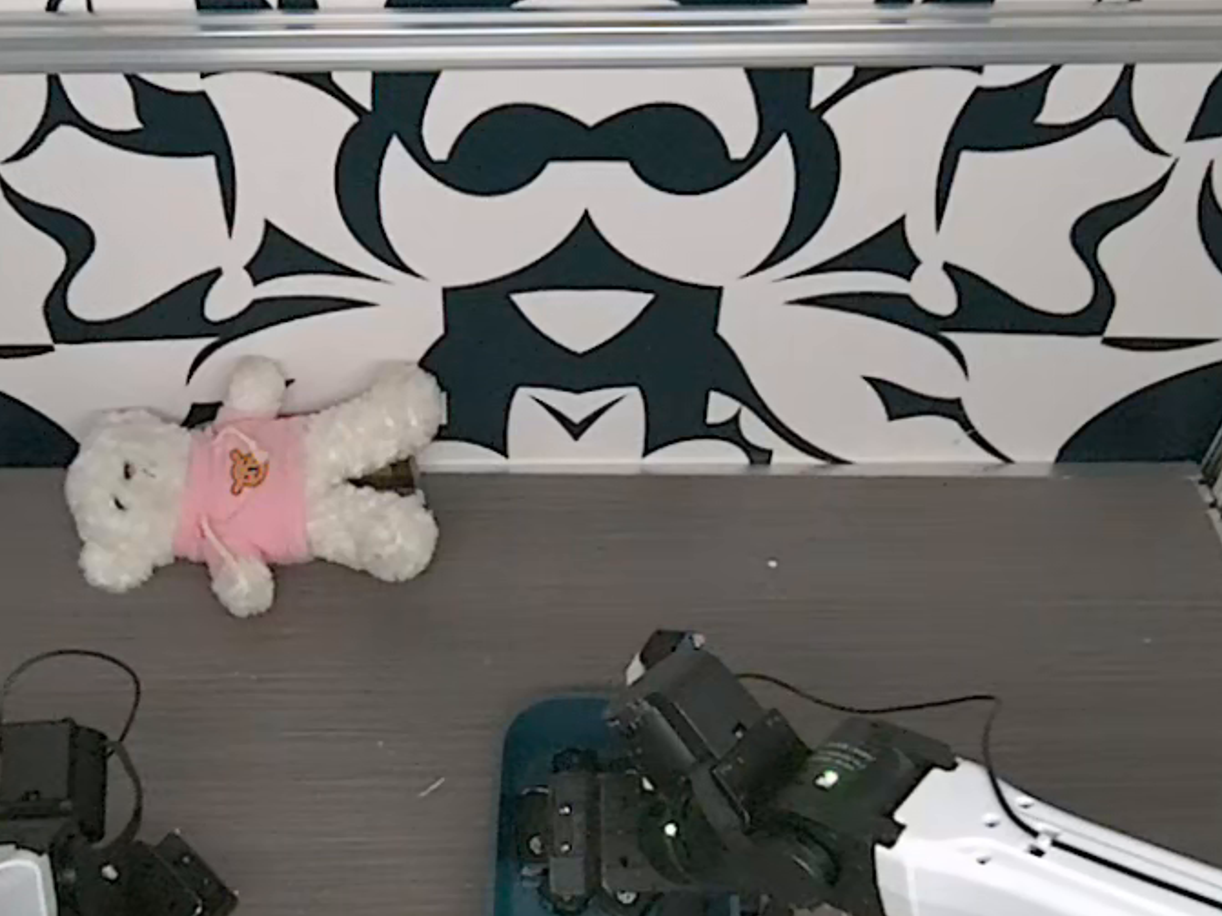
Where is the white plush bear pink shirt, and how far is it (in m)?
(244, 492), 1.102 m
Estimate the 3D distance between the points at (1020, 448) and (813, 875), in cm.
79.2
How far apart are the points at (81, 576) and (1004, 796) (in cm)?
79.8
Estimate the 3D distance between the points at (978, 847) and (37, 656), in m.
0.512
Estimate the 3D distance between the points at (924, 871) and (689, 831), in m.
0.160
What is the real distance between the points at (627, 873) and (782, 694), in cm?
13.6
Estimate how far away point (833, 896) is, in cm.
59.7
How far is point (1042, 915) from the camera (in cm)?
53.0
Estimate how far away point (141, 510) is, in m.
1.091
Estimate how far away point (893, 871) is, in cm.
56.8
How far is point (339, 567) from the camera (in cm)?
110.7
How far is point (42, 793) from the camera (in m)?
0.745
